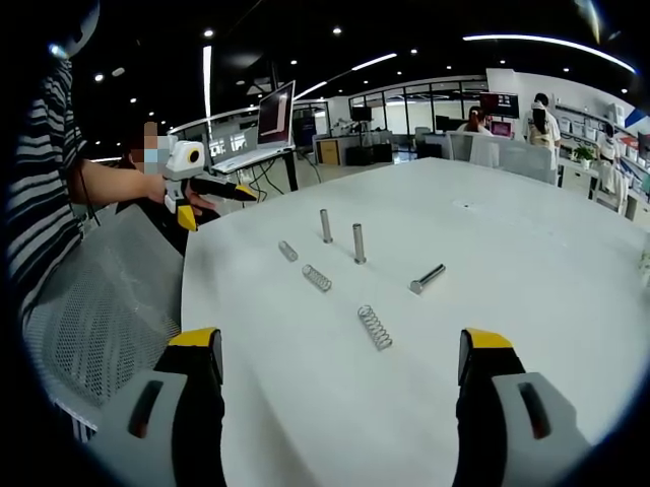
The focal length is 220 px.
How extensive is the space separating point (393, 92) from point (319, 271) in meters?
5.99

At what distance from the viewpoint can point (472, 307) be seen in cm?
19.4

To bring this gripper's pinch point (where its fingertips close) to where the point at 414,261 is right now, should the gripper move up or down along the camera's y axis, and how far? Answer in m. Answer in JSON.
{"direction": "up", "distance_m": 0.031}

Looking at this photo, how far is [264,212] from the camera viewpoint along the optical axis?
0.57 metres

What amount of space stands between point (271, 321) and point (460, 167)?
0.97 m

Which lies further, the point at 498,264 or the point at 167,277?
the point at 167,277

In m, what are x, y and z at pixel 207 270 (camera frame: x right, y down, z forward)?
(-0.231, 0.057, 0.343)

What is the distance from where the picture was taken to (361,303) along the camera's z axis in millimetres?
236

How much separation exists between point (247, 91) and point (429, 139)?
4490 millimetres

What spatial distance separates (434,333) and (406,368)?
4.8 centimetres

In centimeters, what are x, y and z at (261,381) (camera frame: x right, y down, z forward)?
(-6.6, 13.0, 15.7)

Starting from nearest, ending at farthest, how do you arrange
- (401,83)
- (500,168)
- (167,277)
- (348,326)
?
(348,326), (167,277), (500,168), (401,83)

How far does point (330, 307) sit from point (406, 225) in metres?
0.23

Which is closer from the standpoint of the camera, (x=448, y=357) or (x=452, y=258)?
(x=448, y=357)

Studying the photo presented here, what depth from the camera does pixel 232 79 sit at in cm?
343.1

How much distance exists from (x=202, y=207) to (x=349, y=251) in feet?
1.00

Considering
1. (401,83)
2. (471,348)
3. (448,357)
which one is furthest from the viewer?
(401,83)

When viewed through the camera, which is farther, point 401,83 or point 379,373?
point 401,83

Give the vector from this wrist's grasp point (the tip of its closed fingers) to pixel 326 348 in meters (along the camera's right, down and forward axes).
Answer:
(-0.011, 0.043, 0.062)

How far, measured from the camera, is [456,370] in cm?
13.7

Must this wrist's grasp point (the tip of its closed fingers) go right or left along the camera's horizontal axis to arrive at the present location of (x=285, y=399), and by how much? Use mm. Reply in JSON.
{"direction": "left", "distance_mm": 44}

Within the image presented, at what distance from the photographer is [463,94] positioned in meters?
3.60

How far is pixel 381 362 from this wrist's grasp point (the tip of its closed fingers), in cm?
7.3

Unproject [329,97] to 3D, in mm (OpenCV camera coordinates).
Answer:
(-115, -3893, 4983)

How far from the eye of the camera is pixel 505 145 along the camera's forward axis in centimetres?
72.5

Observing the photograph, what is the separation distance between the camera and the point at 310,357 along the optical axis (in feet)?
0.59

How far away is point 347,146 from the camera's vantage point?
486.0 centimetres
